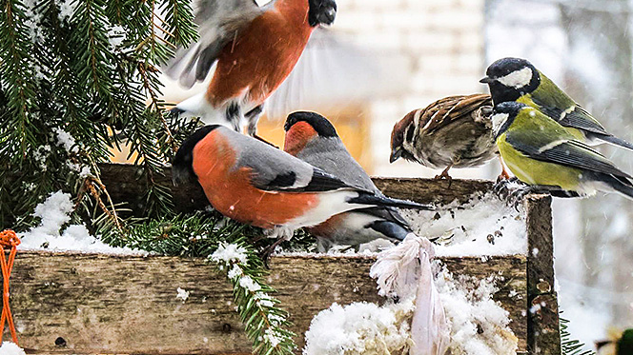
Prompt: which of the weathered wooden plank at (128, 192) and the orange string at (6, 277) does the camera see from farther away
Response: weathered wooden plank

Prompt: Distance, the weathered wooden plank at (128, 192) to the orange string at (6, 277) (inches)? Digits only.
Response: 8

